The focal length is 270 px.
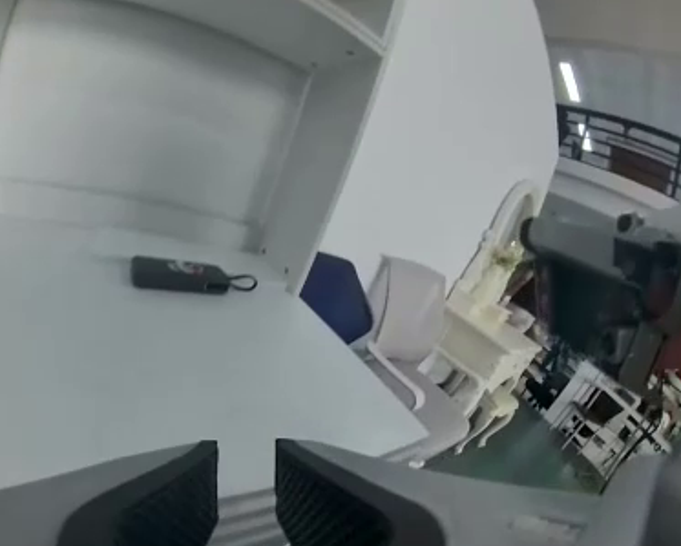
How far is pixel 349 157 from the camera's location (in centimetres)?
51.6

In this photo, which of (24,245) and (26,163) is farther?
(26,163)

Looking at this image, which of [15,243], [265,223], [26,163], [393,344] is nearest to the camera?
[15,243]

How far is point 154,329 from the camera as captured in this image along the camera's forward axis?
0.263 metres

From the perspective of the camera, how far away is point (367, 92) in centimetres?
49.8

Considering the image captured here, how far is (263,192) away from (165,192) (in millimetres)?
252

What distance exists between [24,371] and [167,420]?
13.6 cm

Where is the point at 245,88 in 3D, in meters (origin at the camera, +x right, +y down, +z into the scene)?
(-0.192, -0.439, 0.567)

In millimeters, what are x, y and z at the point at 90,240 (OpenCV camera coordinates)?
(-462, -79, 383)

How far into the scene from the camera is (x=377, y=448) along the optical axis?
0.857 feet

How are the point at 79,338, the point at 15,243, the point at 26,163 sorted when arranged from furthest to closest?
the point at 26,163 → the point at 15,243 → the point at 79,338

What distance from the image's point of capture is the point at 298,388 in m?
0.297

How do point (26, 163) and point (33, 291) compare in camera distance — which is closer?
point (33, 291)

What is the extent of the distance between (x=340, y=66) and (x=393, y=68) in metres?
0.316

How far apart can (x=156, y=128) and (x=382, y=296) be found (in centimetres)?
90.3

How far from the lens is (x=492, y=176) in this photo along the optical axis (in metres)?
1.361

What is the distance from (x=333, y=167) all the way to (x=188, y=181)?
0.330 m

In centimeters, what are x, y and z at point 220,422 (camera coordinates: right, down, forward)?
(-9.7, 12.9, 19.7)

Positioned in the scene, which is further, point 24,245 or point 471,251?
point 471,251

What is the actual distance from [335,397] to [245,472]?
16.1 cm

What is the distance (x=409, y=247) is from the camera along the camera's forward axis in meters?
1.167

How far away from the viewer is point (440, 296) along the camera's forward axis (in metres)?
1.364

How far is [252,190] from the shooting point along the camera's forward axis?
26.60 inches
